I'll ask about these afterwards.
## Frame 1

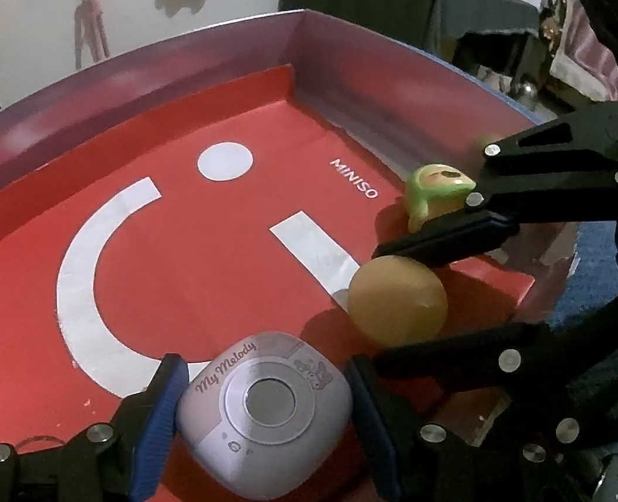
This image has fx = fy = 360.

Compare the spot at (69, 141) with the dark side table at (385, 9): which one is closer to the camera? The spot at (69, 141) is closer.
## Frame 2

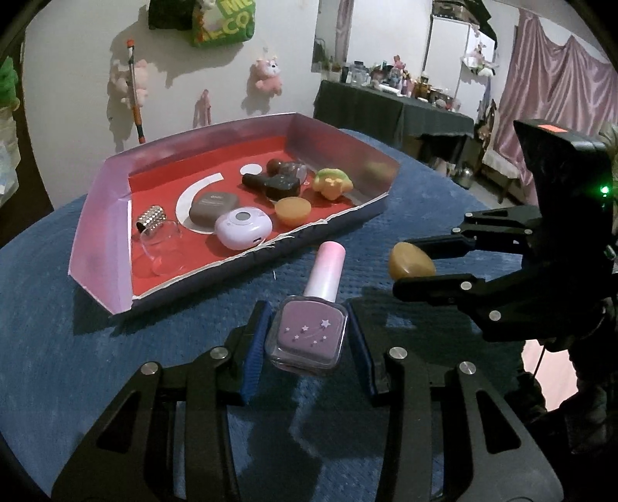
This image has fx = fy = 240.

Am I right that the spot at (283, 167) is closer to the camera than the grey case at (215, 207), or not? No
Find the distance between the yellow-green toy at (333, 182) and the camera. Roughly 0.264 m.
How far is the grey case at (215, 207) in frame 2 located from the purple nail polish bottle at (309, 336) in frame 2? About 0.183 m, straight-line.
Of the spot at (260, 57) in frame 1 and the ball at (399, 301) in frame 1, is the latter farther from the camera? No
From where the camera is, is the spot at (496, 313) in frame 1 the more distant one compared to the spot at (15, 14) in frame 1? No
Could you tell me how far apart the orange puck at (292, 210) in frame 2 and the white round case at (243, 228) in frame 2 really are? About 0.059 m, straight-line.
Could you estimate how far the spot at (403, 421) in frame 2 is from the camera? Approximately 0.047 m.
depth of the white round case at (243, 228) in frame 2 Looks like 0.203 m.
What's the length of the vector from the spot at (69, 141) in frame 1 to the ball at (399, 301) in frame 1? About 0.188 m, straight-line.
